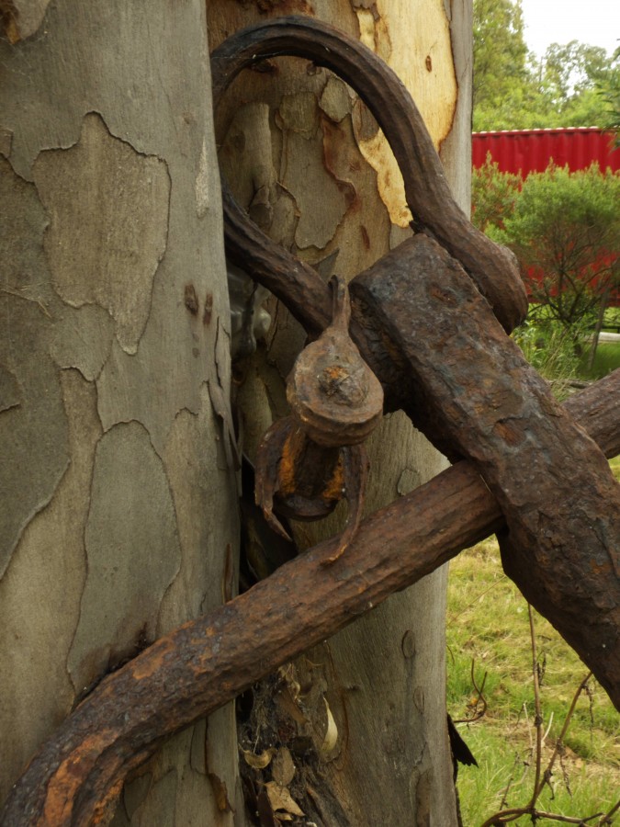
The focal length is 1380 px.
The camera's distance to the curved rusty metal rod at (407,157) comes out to 1111 mm.
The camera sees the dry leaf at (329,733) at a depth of 1262 mm.
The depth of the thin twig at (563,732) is 1690 mm.
